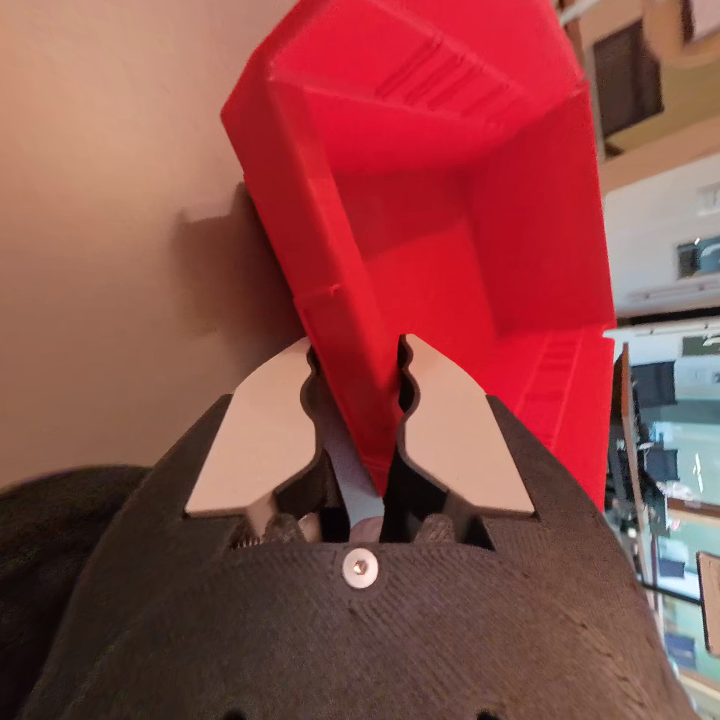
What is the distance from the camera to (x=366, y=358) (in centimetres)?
10.9

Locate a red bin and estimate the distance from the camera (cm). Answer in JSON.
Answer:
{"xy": [448, 218], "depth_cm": 25.7}

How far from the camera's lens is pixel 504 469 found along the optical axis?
0.071 metres

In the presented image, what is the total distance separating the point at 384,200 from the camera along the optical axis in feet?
0.630

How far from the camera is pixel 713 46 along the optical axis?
261 mm

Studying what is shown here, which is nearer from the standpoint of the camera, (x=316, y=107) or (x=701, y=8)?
(x=316, y=107)

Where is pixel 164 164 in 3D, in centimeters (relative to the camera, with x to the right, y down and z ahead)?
(-7.0, -7.1, 10.9)

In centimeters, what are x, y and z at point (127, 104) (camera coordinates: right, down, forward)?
(-7.8, -8.6, 10.2)

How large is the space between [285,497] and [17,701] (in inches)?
2.78

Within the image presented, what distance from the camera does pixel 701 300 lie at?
3577 mm

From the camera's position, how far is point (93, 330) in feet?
0.301

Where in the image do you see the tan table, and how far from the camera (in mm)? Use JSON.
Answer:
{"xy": [97, 156], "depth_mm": 95}

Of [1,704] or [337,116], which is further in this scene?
[337,116]

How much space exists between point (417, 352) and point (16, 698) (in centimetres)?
13.0

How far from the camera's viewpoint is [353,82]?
0.102 m

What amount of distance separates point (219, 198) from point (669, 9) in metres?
0.420

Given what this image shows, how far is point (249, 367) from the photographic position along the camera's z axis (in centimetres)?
12.7

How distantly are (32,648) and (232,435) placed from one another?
6.0 centimetres

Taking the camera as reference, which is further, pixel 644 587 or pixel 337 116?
pixel 644 587
